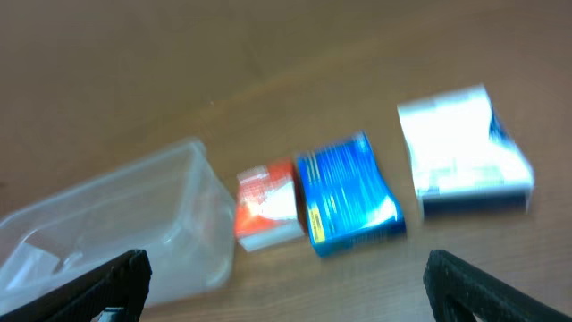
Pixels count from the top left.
The blue box @ (354, 210) stays put; if you carried the container @ (155, 207) there, would you move it right or left across the image? -> Right
Would you say the blue box @ (354, 210) is wider than 100 millimeters? -> No
